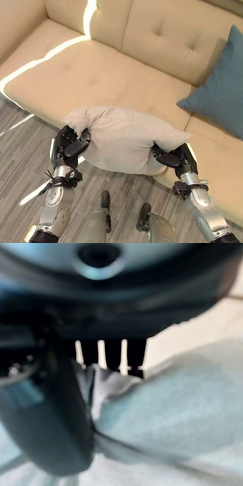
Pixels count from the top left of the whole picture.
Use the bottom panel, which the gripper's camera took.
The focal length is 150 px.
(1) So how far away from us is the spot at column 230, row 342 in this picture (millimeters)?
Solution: It's about 119 mm away.
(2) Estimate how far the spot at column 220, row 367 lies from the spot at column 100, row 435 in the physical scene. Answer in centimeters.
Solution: It's about 9.1 cm.
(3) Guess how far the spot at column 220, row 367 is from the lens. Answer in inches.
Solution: 4.1 in.
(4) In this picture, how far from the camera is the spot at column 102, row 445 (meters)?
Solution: It's 0.100 m away.
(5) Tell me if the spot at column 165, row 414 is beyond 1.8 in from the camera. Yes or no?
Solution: yes
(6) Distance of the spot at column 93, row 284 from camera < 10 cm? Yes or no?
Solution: yes
